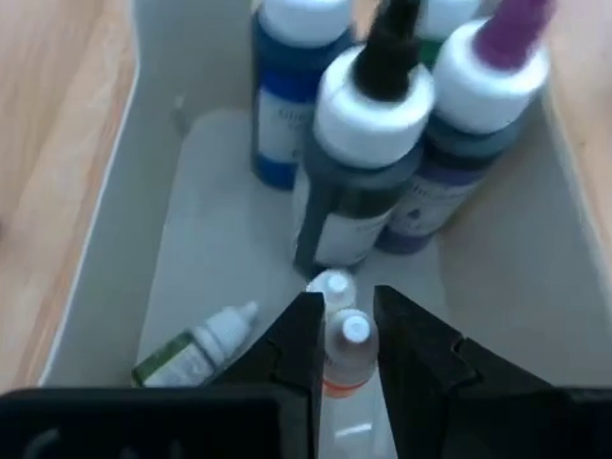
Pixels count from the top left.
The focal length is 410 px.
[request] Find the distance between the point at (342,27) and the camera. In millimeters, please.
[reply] 121 millimeters
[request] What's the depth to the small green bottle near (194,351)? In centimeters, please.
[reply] 14.2 centimeters
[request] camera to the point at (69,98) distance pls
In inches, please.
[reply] 8.3 inches
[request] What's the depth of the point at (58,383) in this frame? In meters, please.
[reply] 0.102 meters
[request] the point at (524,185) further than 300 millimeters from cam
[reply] no
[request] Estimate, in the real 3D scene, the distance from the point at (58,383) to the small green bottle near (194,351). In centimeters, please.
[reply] 4.6 centimeters
